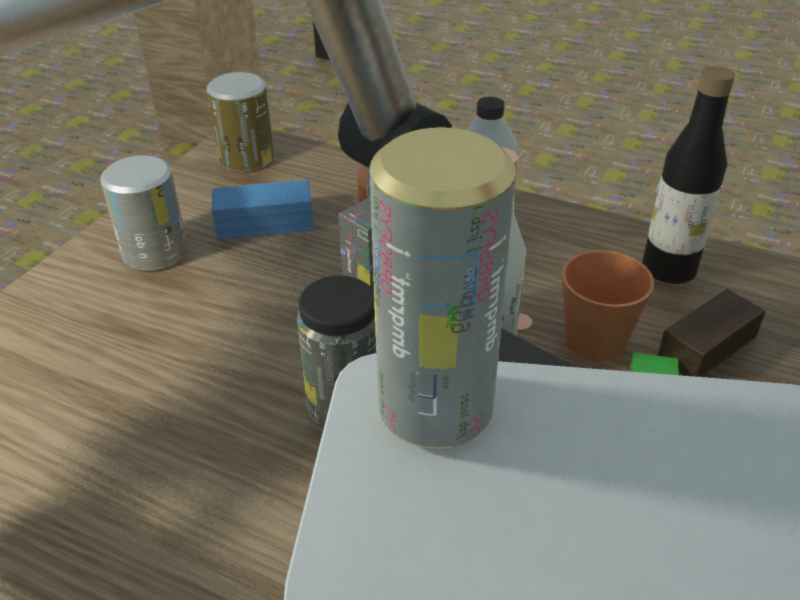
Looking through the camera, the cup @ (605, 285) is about 833 mm away.
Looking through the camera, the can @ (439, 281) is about 302 mm away.
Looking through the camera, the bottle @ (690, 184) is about 826 mm away.
